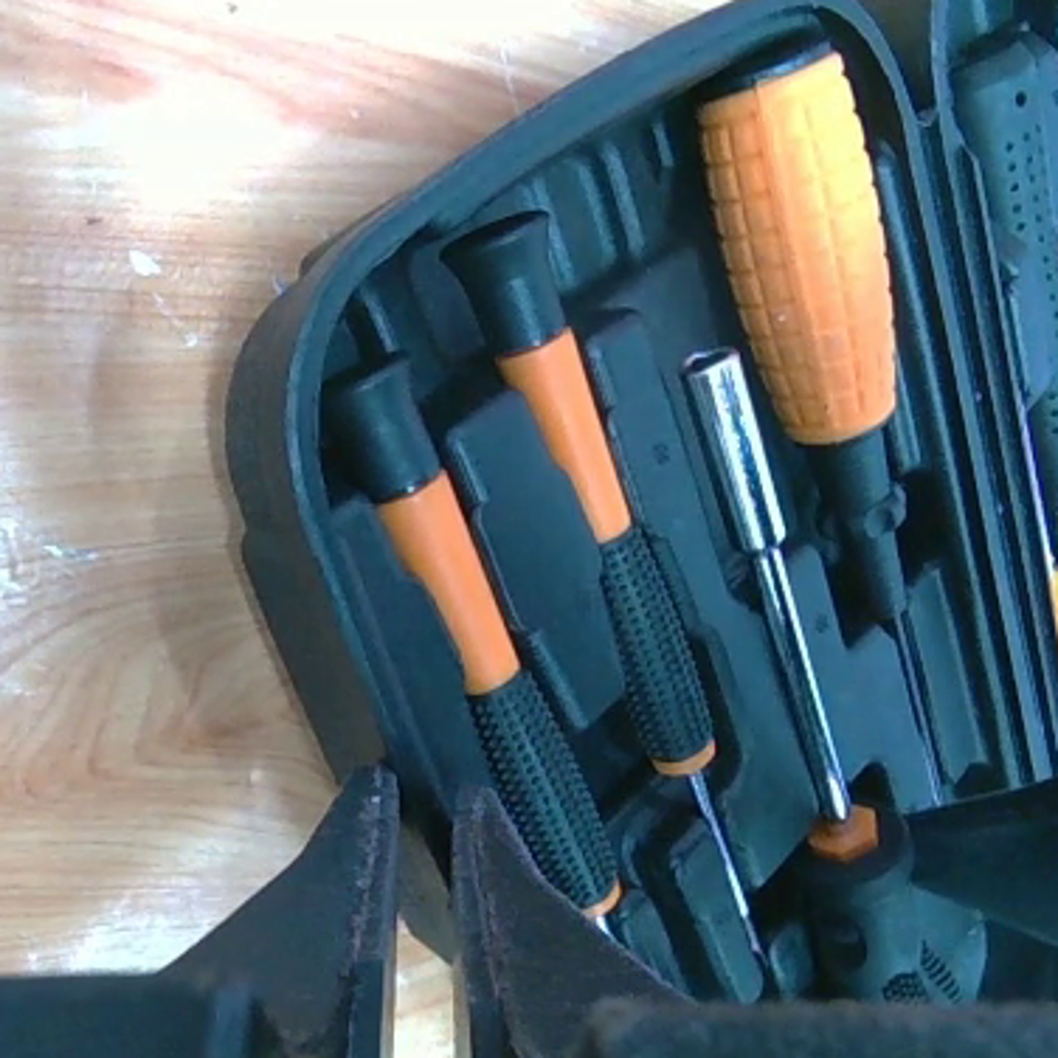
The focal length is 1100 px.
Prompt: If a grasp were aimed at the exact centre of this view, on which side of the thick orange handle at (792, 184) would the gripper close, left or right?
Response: left

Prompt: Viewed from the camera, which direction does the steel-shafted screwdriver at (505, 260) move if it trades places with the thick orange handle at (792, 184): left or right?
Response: right

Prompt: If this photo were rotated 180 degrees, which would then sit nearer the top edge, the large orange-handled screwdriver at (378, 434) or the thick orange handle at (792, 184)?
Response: the large orange-handled screwdriver

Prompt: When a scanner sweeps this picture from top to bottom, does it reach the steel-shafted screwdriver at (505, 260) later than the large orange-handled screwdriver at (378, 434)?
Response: no

